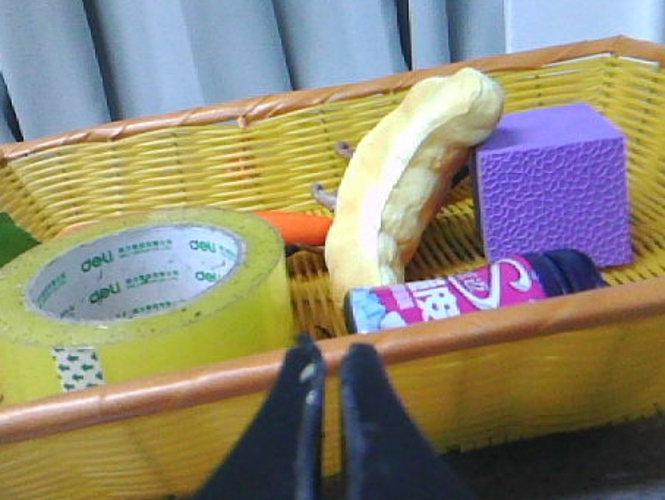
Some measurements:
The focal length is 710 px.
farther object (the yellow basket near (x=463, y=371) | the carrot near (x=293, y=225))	carrot
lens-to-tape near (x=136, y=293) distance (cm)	31.1
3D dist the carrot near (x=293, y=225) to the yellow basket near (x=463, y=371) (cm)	17.6
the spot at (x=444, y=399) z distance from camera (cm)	20.1
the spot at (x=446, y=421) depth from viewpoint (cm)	21.3
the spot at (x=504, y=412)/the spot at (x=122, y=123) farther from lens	spot at (x=122, y=123)
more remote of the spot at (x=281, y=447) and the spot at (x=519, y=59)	spot at (x=519, y=59)
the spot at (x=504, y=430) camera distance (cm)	22.5
